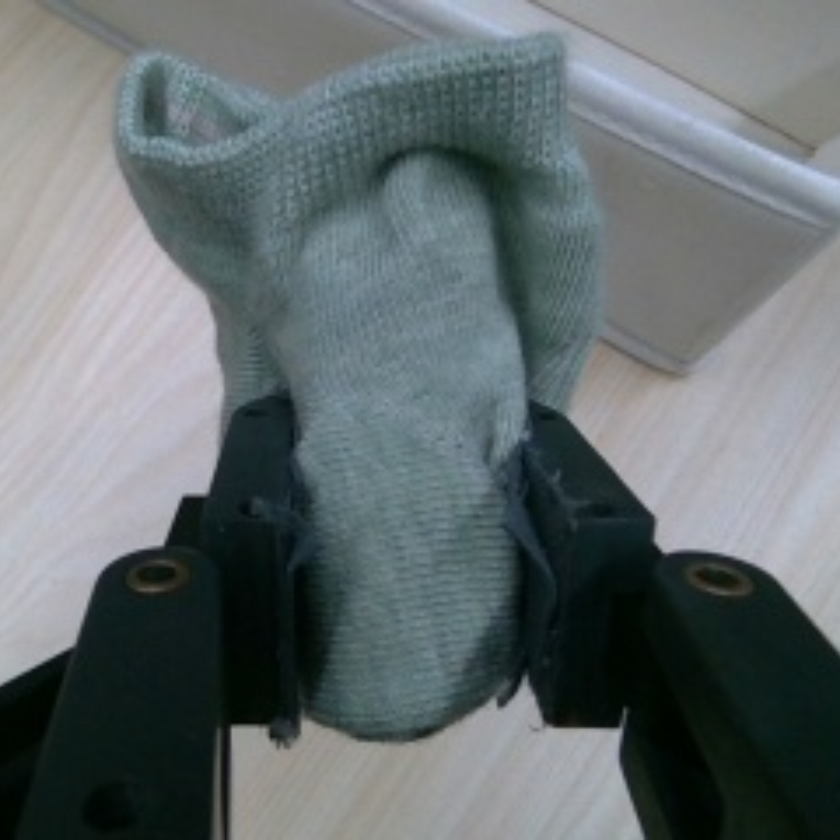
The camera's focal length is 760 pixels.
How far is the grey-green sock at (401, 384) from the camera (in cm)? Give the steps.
Actual size ≈ 7.5 cm
Endpoints: (335, 77), (472, 710)
Apparent size = √((472 - 335)² + (710 - 77)²) = 648 px
Depth = focal length · actual size / apparent size = 760 · 7.5 / 648 = 8.8 cm
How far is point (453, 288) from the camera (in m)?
0.096
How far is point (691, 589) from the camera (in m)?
0.070
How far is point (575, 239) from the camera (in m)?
0.096
